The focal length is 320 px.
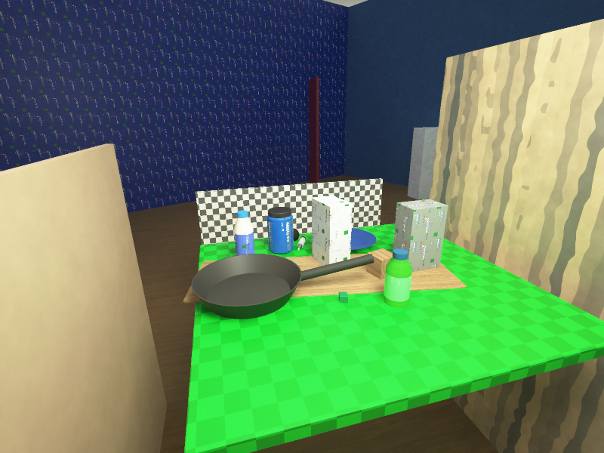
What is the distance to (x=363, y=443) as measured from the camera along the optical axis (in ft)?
3.366

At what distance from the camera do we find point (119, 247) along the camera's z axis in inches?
32.56

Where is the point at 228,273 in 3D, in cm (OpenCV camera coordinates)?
(-18.2, 11.7, 78.9)

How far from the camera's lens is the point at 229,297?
69.9cm

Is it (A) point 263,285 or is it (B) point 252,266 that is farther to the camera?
(B) point 252,266

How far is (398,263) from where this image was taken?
64.3 centimetres

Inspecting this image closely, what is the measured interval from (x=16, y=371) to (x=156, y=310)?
1.459m

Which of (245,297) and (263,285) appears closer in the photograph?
(245,297)

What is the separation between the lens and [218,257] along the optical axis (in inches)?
36.15

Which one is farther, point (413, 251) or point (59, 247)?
point (413, 251)

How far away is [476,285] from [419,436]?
627mm

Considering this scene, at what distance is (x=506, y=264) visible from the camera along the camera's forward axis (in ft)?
2.941

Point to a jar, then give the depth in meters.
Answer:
(280,230), 0.898 meters

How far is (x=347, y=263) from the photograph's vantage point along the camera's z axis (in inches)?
28.44

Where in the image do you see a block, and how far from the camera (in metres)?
(379, 263), 0.766 metres

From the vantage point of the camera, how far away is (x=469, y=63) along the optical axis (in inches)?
37.29

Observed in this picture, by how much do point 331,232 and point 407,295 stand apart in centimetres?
22.9

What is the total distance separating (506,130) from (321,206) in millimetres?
541

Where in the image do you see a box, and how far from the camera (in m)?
(420, 232), 0.777 m

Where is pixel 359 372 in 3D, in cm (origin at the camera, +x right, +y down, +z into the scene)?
(8.9, 22.9, 50.0)
